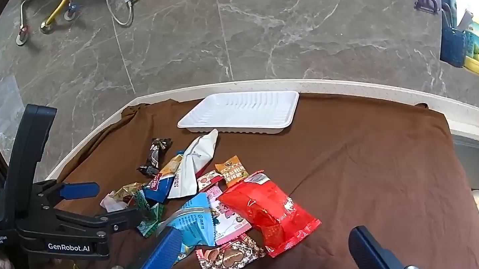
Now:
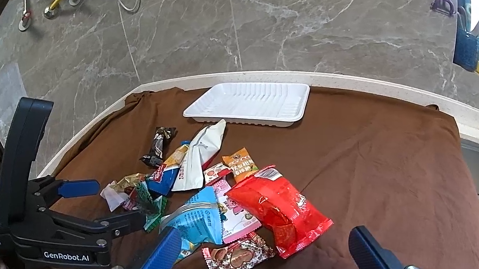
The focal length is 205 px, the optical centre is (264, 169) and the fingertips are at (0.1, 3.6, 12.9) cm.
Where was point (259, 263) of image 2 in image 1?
[250, 263]
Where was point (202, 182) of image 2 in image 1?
[195, 189]
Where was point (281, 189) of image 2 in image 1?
[268, 192]
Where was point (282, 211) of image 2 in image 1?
[270, 213]
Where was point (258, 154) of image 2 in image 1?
[250, 160]
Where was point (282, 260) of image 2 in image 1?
[271, 259]
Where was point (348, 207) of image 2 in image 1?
[337, 208]
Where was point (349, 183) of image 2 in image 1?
[338, 185]
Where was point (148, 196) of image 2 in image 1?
[145, 204]
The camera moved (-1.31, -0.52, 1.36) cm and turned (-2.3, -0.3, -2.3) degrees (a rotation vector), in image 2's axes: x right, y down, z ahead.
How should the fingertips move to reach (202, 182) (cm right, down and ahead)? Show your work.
In image 1: (195, 189)
Lens distortion: small
Without the rotation = (195, 189) rotated by (2.3, 0.3, 2.3) degrees = (196, 178)
Parallax in x = 196 − 202 = -6 px, too small to triangulate
Depth by eye ≈ 29.0 cm
Right of the camera ≈ -9.1 cm
Down from the camera ≈ 2.0 cm
Offset = (right, down, depth) − fingertips = (-9.1, 2.0, 29.0) − (0.1, 3.6, 12.9) = (-9.2, -1.6, 16.1) cm
Between the fingers? no
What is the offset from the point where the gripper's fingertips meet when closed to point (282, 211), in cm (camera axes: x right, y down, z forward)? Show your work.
In image 1: (270, 213)
Lens distortion: small
Without the rotation = (270, 213) rotated by (2.3, 0.3, 2.3) degrees = (269, 205)
Parallax in x = 269 − 282 = -13 px
Pixels from centre = 269 − 264 = 5 px
Depth = (focal length × move right − pixels from centre × move ahead) / parallax = (205 × (-1.31) − 5 × 1.36) / (-13) = (-268.55 − 6.8) / (-13) = -275.35 / (-13) = 21.2 cm
Right of the camera ≈ 1.9 cm
Down from the camera ≈ 4.5 cm
Offset = (right, down, depth) − fingertips = (1.9, 4.5, 21.2) − (0.1, 3.6, 12.9) = (1.8, 0.9, 8.3) cm
Between the fingers? no
